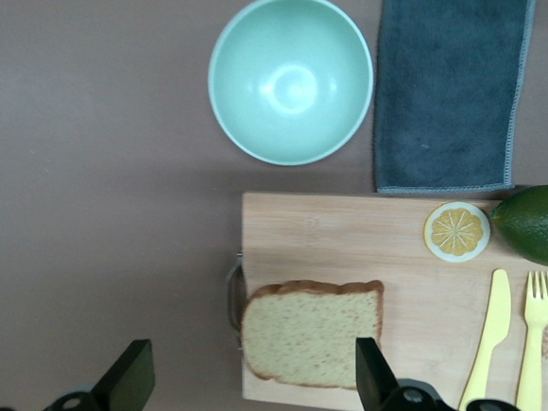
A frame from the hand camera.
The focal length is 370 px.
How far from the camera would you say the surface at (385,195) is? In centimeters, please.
Depth: 35.2 cm.
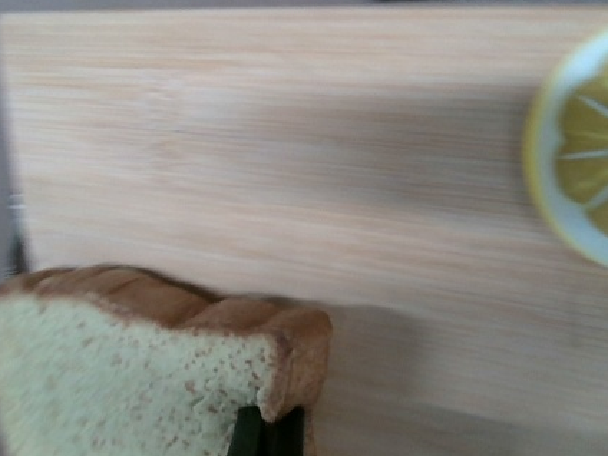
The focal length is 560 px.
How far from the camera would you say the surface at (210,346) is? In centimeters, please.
Depth: 16.4 cm.
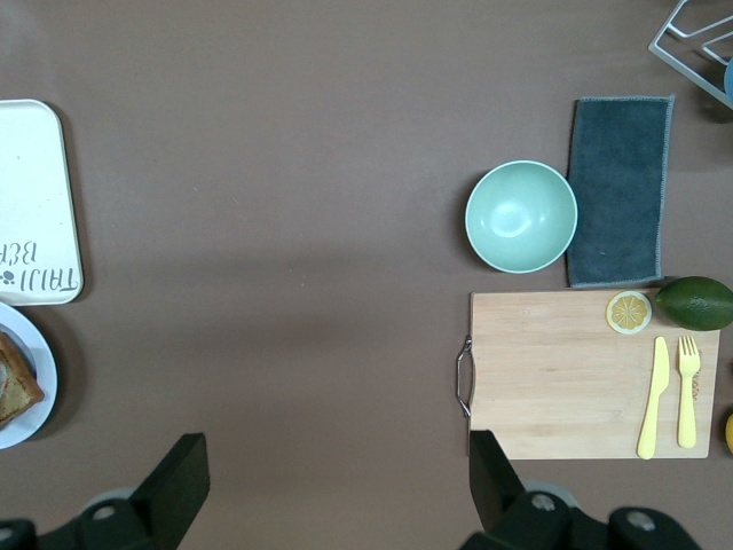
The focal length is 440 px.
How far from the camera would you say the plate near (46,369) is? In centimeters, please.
Depth: 59.5 cm.
